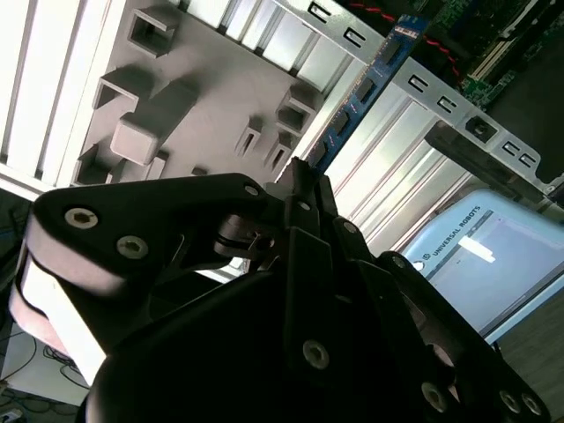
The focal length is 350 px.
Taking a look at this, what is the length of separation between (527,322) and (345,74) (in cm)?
202.1

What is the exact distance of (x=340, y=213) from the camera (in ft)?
1.447

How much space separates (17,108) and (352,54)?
1.226 ft

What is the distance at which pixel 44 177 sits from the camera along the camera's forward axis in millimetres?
418

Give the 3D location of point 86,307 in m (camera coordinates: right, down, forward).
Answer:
(-0.038, 0.019, 0.068)

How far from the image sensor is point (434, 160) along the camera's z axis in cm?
40.1

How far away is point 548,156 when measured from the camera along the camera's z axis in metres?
0.253

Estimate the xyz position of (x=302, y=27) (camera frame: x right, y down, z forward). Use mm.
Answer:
(21, -171, 327)

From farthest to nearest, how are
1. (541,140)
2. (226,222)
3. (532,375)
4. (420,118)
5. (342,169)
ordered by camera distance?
1. (532,375)
2. (342,169)
3. (420,118)
4. (541,140)
5. (226,222)

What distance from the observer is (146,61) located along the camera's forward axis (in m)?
0.339

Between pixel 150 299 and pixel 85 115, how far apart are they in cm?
37.1

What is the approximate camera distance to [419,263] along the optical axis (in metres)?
0.438

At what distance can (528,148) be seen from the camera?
0.210m

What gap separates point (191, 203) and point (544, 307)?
2.193 meters

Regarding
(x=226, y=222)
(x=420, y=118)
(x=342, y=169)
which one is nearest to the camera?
(x=226, y=222)

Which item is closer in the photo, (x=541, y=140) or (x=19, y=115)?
(x=541, y=140)

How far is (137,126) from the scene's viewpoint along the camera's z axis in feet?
0.765

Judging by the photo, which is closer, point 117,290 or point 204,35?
point 117,290

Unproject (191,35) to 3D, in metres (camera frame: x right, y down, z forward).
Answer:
(-0.084, -0.164, 0.327)

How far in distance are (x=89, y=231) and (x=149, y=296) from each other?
18 mm

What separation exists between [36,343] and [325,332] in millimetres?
2015

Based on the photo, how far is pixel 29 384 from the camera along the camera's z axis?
1773 millimetres

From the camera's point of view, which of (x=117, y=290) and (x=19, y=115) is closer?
(x=117, y=290)
